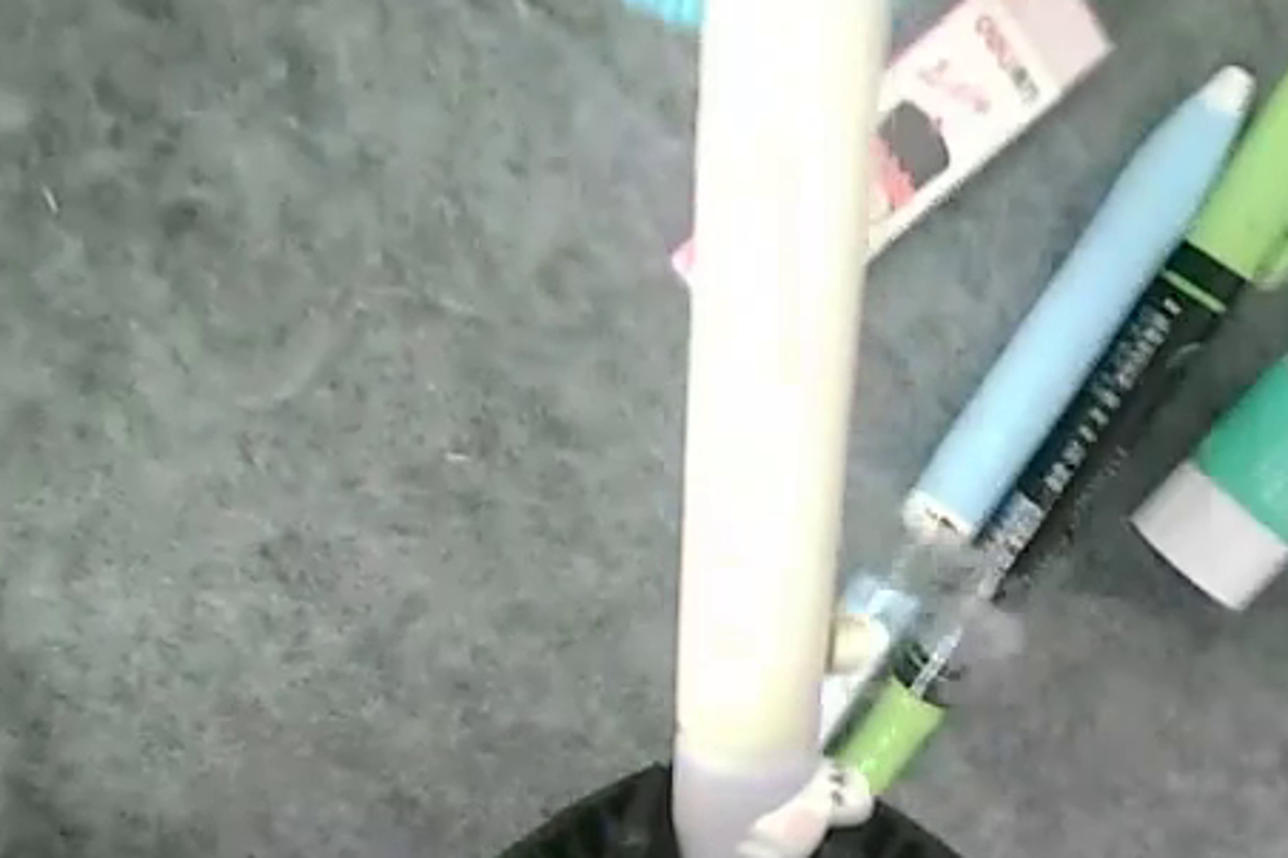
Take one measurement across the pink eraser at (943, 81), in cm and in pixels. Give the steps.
Real size ≈ 1.7 cm
Edges: (912, 45), (1002, 147)
Size in pixels = √((1002 − 912)² + (147 − 45)²) = 136 px
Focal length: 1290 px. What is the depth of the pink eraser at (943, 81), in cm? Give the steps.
Distance from the camera = focal length × real size / size in pixels = 1290 × 1.7 / 136 = 16.1 cm
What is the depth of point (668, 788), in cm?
12.7
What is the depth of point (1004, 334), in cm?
18.5
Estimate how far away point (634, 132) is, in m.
0.174
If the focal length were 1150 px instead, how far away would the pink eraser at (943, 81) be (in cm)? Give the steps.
Distance from the camera = focal length × real size / size in pixels = 1150 × 1.7 / 136 = 14.4 cm
